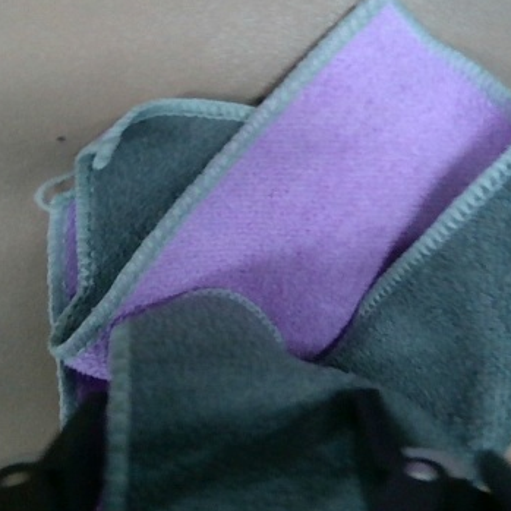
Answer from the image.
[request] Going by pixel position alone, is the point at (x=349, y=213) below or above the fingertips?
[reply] Above
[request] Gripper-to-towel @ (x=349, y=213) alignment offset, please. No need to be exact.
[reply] Right 33 mm, up 56 mm
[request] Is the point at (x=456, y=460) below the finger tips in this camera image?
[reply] Yes
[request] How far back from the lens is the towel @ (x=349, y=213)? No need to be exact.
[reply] 161 mm
